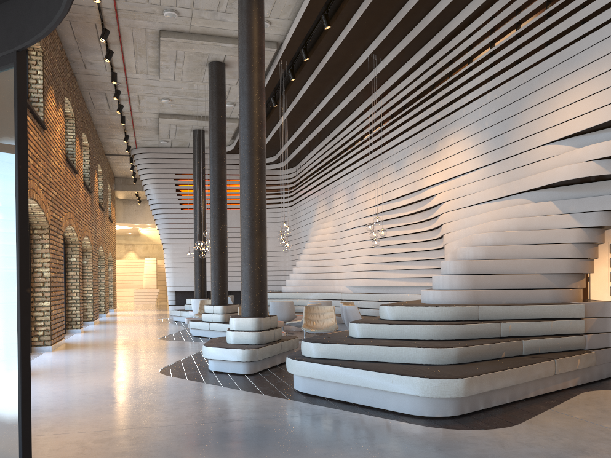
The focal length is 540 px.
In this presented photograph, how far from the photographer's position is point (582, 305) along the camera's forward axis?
20.4 feet

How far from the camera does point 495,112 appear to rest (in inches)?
315

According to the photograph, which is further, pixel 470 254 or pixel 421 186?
pixel 421 186

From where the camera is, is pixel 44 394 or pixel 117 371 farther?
pixel 117 371

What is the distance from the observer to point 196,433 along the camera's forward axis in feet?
13.5

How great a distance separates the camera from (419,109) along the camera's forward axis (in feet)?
33.7

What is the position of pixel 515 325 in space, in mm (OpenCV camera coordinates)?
(2316, 1066, 5941)

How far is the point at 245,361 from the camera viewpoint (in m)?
6.74

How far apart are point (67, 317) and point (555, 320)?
11.1m

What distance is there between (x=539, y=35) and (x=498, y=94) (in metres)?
0.92

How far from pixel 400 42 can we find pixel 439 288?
5.58 m

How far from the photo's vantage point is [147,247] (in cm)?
3963

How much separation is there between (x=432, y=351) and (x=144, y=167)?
16.8 metres

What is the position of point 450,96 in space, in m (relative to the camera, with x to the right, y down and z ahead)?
(2.38, -2.17, 9.24)

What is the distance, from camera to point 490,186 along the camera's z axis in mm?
8031

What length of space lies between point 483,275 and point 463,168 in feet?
9.16

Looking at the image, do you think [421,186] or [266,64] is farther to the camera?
[266,64]

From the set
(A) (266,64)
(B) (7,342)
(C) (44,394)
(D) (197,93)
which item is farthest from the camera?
(D) (197,93)

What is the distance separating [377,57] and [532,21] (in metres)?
4.07

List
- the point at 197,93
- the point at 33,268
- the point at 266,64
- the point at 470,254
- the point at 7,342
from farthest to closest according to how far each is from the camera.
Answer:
the point at 197,93 > the point at 266,64 > the point at 33,268 > the point at 470,254 > the point at 7,342

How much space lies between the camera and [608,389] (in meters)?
5.75

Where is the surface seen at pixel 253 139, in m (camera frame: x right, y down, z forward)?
(-0.73, -1.23, 7.67)

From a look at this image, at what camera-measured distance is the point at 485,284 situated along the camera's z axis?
642 cm
